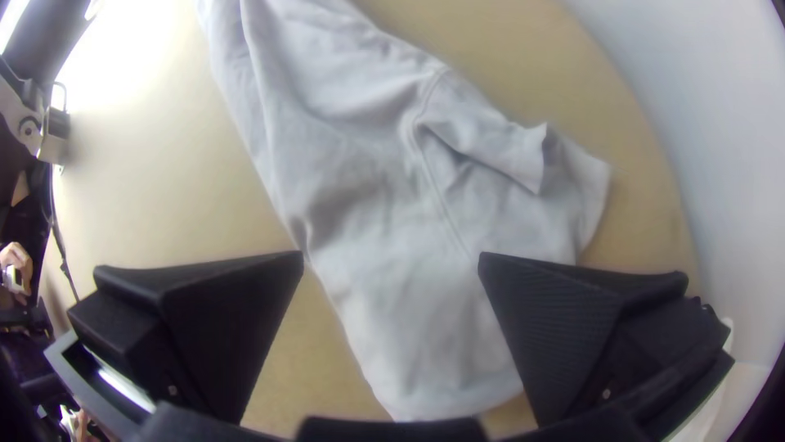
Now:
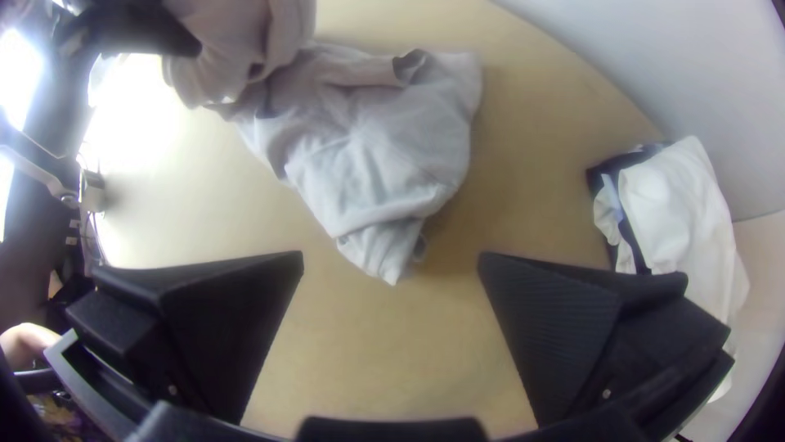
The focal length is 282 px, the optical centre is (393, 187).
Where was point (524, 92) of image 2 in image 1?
[629, 224]
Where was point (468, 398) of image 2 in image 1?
out of view
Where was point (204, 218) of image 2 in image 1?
[175, 256]
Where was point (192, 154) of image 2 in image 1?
[172, 151]
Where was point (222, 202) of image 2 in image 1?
[204, 249]
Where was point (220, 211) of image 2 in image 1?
[199, 260]
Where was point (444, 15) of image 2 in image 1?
[582, 83]
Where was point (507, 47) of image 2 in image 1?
[631, 157]
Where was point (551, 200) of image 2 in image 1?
hidden
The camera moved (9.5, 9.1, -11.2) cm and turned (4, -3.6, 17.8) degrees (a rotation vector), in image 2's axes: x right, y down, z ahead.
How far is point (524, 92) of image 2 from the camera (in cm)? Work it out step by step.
Same point in image 1: (629, 224)
Lens distortion: too large to triangulate
Depth ≈ 30.5 cm
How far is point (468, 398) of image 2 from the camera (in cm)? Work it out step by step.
Same point in image 1: out of view, so can't triangulate
Depth ≈ 24.9 cm
